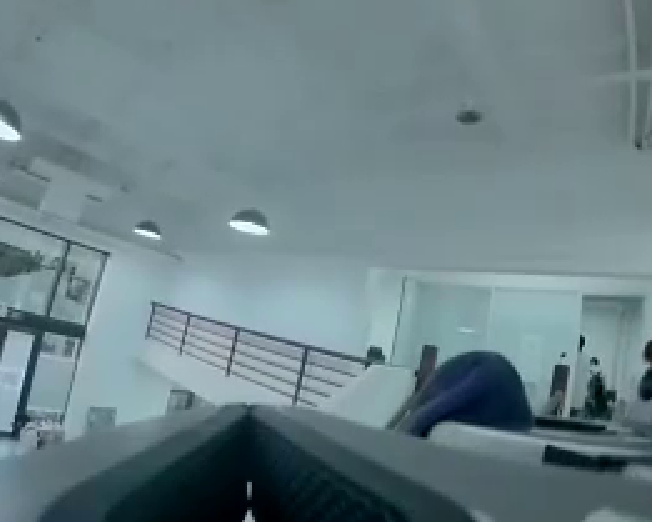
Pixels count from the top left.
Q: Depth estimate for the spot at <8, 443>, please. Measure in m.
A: 5.20 meters.
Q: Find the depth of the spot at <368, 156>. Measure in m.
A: 4.25 meters.
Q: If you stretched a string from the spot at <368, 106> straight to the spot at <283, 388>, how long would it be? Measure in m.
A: 3.71 meters.
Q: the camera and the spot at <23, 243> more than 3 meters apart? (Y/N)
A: Y.
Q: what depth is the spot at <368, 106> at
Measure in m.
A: 3.44 meters.
